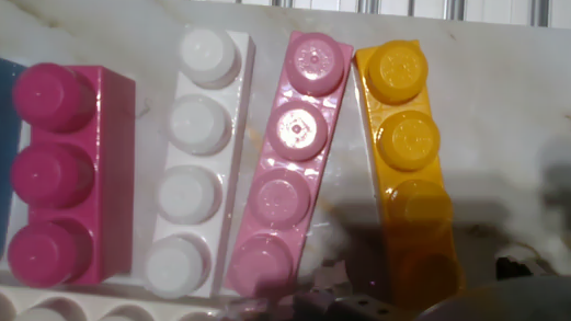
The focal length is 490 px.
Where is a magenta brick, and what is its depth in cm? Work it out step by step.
Pixel: (70, 248)
Edges: (68, 283), (77, 66)
Apparent span = √((77 − 68)² + (283 − 66)²) = 217 px
Actual span ≈ 8.9 cm
Distance from the camera = focal length × actual span ÷ apparent span = 490 × 8.9 ÷ 217 = 20.1 cm
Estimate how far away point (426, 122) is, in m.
0.214
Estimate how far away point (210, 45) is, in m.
0.214
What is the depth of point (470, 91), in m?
0.252
